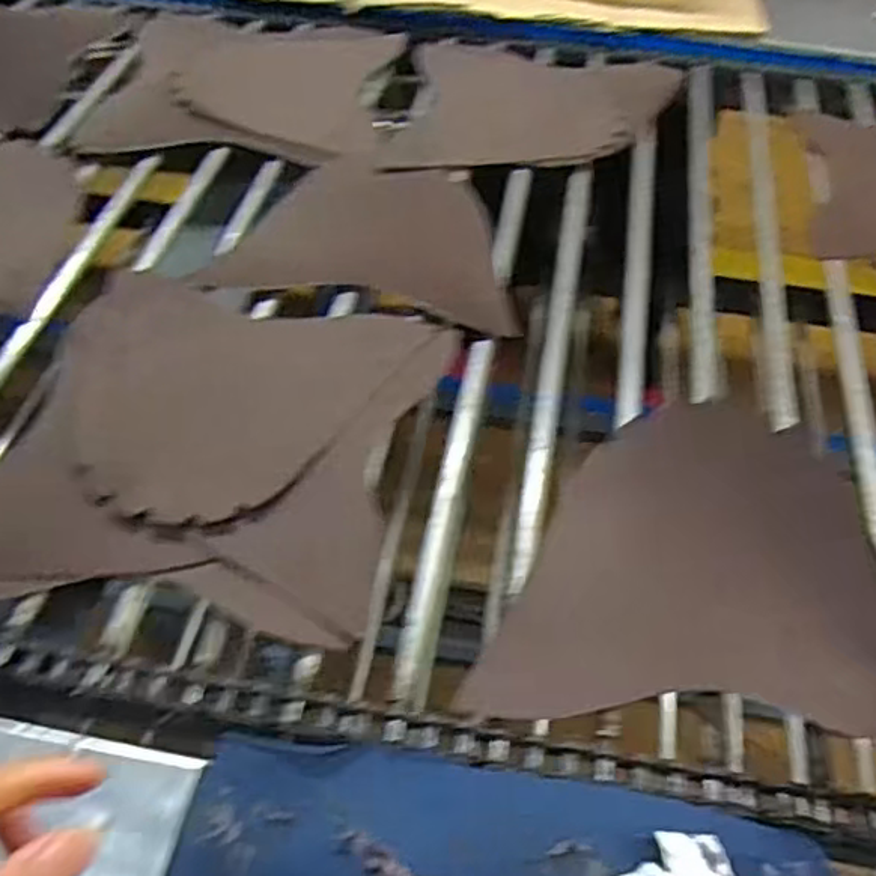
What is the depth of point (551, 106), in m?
0.884
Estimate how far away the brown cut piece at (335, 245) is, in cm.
75.4
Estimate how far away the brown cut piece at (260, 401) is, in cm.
62.1
